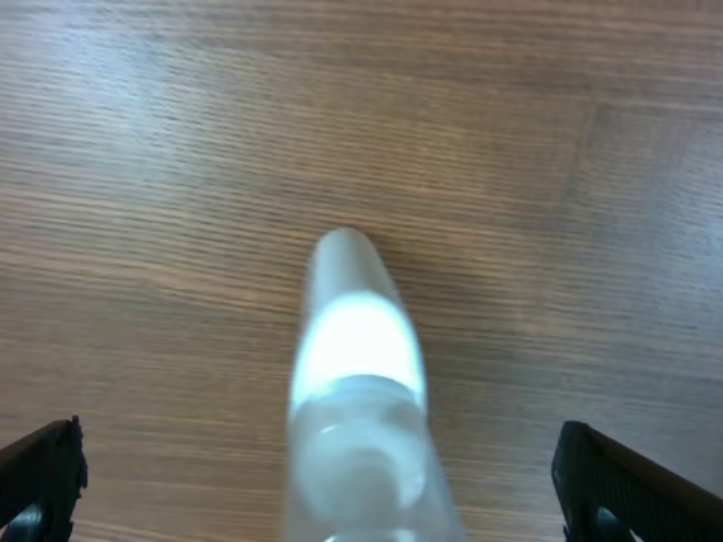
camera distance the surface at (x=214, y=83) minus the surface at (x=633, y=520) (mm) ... 107
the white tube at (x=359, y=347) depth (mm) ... 102
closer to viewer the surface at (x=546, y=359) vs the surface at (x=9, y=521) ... surface at (x=9, y=521)
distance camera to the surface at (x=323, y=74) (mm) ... 183
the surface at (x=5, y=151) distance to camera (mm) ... 183
